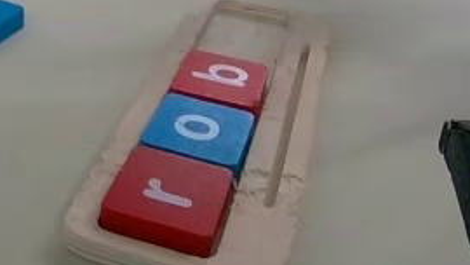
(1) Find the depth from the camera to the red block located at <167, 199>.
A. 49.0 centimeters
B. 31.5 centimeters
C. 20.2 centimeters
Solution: C
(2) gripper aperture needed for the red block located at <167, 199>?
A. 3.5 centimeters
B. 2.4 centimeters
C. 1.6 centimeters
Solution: A
